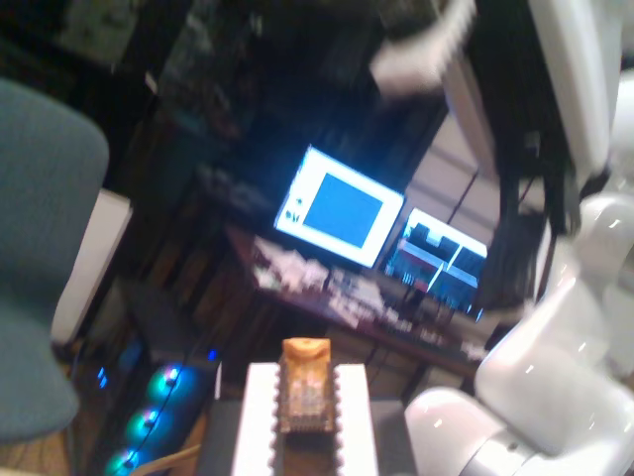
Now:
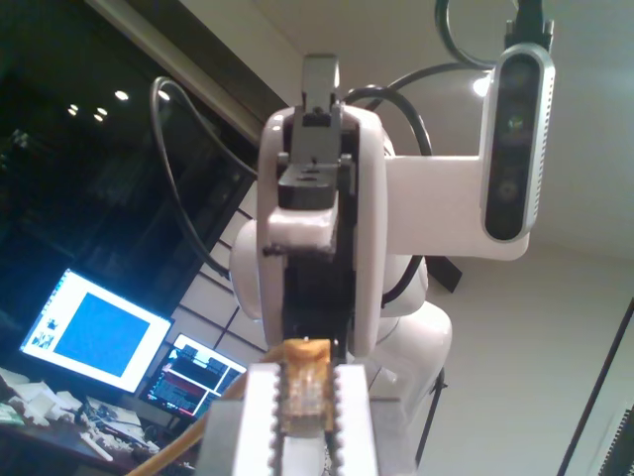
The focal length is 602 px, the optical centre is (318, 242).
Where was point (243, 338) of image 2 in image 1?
[474, 218]
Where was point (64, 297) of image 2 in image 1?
[307, 177]
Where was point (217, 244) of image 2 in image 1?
[446, 120]
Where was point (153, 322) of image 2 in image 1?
[386, 201]
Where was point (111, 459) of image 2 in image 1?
[356, 326]
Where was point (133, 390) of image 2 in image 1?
[371, 264]
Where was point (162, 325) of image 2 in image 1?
[395, 203]
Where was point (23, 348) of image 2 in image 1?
[276, 224]
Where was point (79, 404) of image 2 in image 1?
[326, 274]
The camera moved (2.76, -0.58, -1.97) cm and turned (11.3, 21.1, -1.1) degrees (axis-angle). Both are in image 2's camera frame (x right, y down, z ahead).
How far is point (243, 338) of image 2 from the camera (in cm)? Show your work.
Match in image 1: (474, 218)
Lens distortion: small
Corrected for the turn = (474, 218) rotated by (-11.3, -21.1, 1.1) degrees = (248, 339)
Shift in x = 248 - 243 = 5 px, too small to triangulate
Depth ~ 333.5 cm
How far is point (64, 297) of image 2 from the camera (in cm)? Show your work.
Match in image 1: (307, 177)
Lens distortion: small
Corrected for the turn = (307, 177) rotated by (-11.3, -21.1, 1.1) degrees = (73, 295)
Shift in x = 73 - 64 = 9 px, too small to triangulate
Depth ~ 216.5 cm
